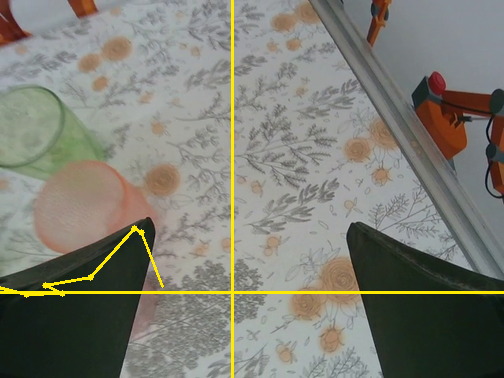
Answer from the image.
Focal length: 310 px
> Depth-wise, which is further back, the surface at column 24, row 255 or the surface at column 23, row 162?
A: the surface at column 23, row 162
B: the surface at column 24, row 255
B: the surface at column 24, row 255
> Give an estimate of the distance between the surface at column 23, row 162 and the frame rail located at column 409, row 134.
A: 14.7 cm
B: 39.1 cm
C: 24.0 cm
B: 39.1 cm
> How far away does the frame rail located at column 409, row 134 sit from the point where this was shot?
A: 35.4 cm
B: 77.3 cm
A: 35.4 cm
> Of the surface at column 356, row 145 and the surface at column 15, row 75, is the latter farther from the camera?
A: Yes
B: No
A: Yes
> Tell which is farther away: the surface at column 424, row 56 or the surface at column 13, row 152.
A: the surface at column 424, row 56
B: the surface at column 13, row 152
A: the surface at column 424, row 56
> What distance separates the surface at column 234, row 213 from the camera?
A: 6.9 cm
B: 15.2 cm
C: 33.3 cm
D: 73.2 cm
C: 33.3 cm
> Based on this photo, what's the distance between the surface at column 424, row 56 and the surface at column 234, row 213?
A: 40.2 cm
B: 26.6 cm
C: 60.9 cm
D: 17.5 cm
B: 26.6 cm
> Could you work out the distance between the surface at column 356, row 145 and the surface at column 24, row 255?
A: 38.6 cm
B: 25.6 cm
A: 38.6 cm
